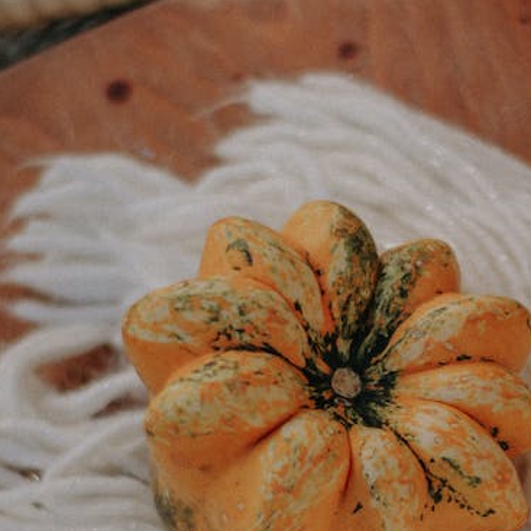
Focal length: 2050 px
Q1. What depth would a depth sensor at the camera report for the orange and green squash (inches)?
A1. about 24.5 inches

